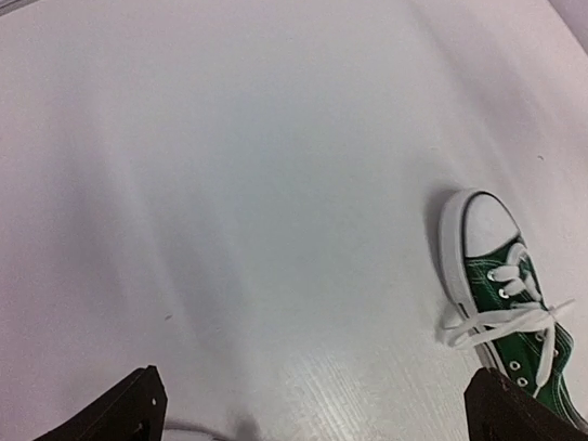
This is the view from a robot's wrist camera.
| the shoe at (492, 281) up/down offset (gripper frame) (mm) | 85 down |
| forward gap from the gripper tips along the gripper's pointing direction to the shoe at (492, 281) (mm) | 156 |
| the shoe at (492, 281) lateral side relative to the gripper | right |
